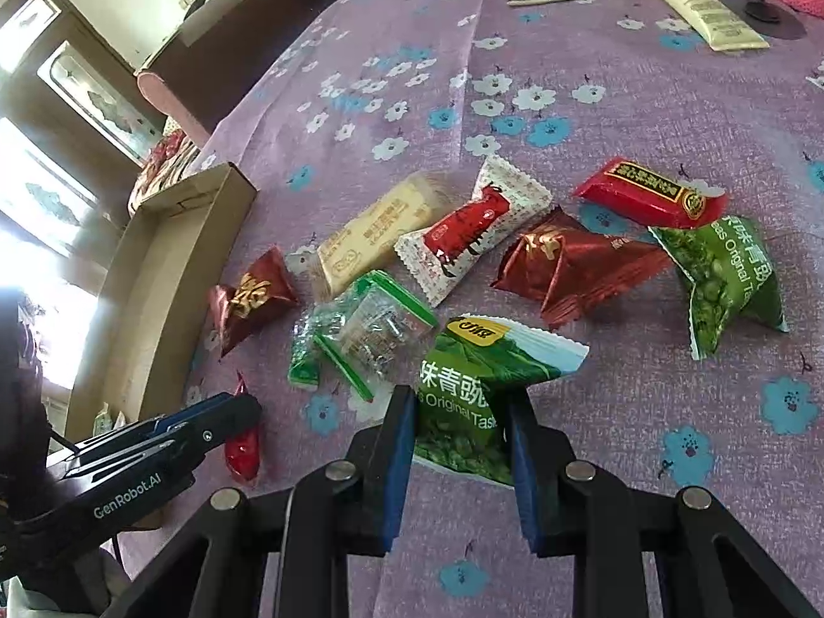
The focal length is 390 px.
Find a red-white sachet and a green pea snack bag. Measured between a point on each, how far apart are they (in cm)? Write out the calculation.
Red-white sachet: pixel (471, 235), depth: about 17.0 cm
Green pea snack bag: pixel (471, 405), depth: about 10.8 cm
Gap across the image: about 5.8 cm
Depth gap = 17.0 - 10.8 = 6.2 cm
Straight-line distance = sqrt(gap across the image^2 + depth gap^2) = sqrt(5.8^2 + 6.2^2) = 8.5 cm
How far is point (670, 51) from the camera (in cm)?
19.7
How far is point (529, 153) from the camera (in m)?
0.200
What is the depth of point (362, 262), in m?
0.198
